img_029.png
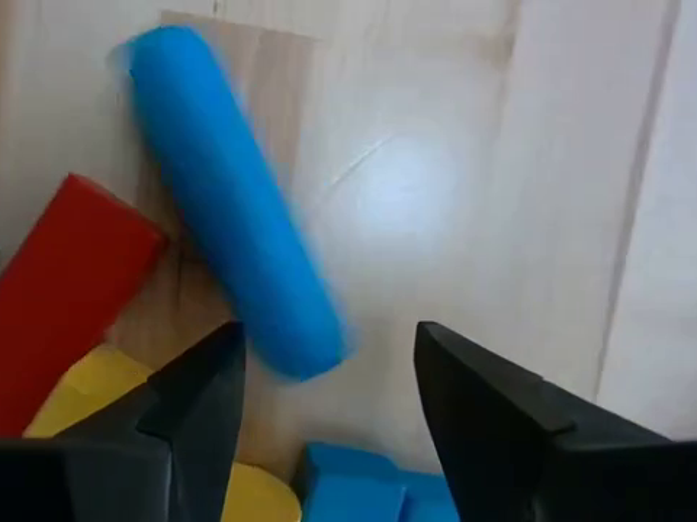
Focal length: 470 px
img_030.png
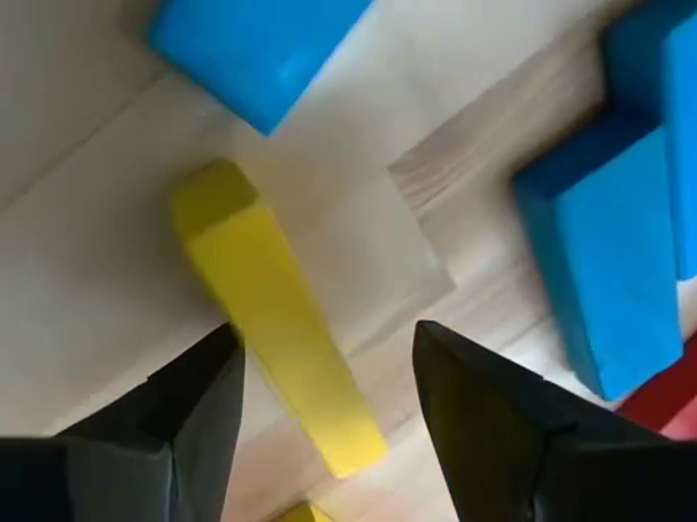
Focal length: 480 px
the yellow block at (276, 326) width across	1.6 centimeters
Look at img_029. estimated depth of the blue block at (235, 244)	10.5 centimeters
